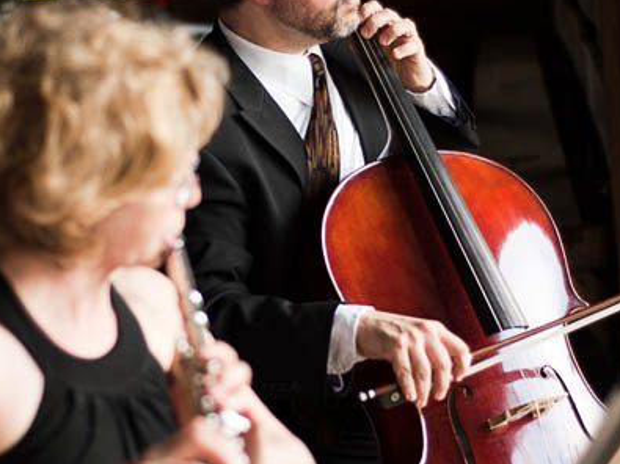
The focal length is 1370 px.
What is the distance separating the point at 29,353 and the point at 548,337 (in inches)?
28.6

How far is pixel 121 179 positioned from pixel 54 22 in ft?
0.51

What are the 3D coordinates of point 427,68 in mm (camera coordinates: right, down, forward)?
(189, -264, 2211)

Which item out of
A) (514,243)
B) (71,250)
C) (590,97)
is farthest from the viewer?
(590,97)

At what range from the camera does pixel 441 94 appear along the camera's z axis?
2268 mm

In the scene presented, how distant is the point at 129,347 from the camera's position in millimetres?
1345

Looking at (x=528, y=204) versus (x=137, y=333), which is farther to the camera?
(x=528, y=204)

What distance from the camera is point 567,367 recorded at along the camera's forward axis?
6.20 feet

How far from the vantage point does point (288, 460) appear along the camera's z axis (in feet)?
4.15

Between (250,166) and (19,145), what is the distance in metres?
0.94

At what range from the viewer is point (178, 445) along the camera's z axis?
1.00 meters

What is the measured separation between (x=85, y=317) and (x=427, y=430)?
2.06 ft

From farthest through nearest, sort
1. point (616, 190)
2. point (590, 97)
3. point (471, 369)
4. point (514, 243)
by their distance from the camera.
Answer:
point (590, 97), point (616, 190), point (514, 243), point (471, 369)

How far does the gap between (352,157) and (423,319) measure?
14.6 inches

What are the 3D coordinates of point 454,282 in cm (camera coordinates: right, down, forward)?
(21, 7, 195)

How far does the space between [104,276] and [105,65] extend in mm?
239

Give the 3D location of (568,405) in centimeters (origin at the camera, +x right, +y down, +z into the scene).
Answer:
(35, 23, 185)

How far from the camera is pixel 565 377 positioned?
1877 millimetres

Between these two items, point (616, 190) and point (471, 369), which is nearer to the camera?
point (471, 369)

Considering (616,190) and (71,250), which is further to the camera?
(616,190)

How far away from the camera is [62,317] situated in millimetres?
1273

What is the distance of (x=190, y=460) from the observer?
3.29 feet

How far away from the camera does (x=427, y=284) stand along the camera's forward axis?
1.95 m
